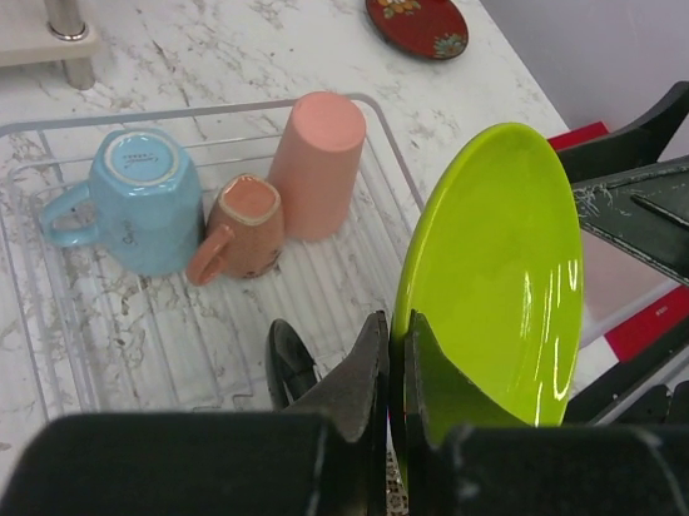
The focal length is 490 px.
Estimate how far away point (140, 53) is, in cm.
52.4
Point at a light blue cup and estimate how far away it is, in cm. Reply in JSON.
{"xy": [143, 187], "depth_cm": 33.4}
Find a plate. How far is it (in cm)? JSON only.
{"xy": [414, 15], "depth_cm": 70.9}
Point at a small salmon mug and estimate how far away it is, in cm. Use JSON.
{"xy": [243, 243], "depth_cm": 39.6}
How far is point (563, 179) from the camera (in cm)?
20.9
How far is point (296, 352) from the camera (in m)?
0.359
